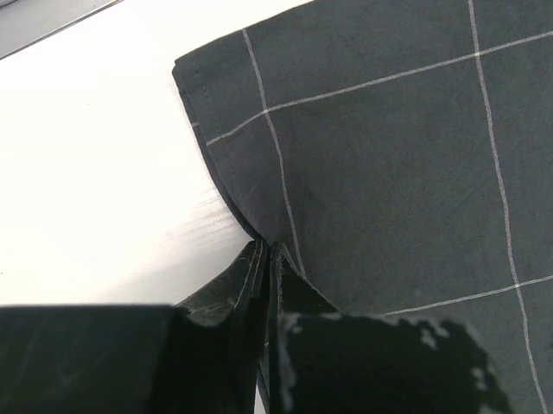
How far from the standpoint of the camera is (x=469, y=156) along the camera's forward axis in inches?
6.27

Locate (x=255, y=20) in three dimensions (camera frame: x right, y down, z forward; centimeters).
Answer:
(-1.0, -7.8, 13.8)

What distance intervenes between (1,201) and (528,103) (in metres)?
0.245

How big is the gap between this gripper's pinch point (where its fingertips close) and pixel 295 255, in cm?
2.0

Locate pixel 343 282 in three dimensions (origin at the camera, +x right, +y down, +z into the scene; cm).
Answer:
(3.1, 3.6, 16.6)

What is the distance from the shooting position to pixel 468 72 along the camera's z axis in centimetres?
15.4

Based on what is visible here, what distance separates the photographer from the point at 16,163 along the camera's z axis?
5.84 inches

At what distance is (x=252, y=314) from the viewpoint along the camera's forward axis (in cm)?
8.2

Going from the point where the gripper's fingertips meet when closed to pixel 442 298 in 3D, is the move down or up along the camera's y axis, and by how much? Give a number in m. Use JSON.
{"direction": "down", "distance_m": 0.028}

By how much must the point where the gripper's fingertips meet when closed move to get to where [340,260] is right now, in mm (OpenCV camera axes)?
(34, 9, 16)

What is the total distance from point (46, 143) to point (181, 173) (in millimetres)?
62

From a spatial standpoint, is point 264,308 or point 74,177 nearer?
point 264,308

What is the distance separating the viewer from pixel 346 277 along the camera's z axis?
166 millimetres

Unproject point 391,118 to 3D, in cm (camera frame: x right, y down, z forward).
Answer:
(5.2, -4.3, 15.7)

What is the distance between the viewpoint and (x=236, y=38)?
0.461 ft

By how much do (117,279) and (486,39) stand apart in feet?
0.639

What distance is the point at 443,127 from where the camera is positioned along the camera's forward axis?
0.518 feet

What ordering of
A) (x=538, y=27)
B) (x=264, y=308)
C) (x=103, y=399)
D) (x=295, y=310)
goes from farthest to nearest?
1. (x=538, y=27)
2. (x=264, y=308)
3. (x=295, y=310)
4. (x=103, y=399)

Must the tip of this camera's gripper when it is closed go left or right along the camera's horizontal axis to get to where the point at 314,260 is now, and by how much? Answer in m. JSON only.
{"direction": "right", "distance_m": 0.021}

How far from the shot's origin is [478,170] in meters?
0.160

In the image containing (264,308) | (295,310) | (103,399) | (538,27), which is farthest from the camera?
(538,27)

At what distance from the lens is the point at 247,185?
156 millimetres

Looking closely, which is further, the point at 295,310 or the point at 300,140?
the point at 300,140

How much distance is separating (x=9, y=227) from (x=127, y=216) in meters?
0.057

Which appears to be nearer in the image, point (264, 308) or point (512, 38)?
point (264, 308)

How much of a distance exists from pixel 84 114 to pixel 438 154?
160mm

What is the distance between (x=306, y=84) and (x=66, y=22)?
104mm
